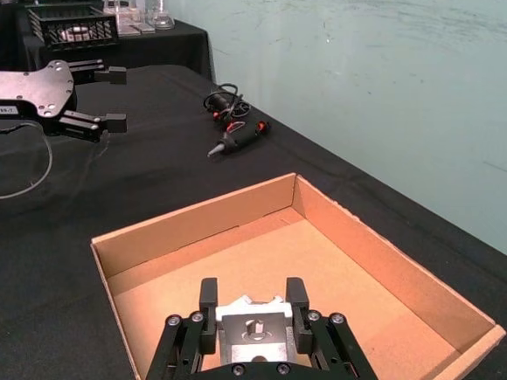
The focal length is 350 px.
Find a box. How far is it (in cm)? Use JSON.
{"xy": [268, 231], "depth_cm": 33.3}
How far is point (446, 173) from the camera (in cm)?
62.2
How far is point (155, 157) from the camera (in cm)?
45.2
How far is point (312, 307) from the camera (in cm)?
26.3
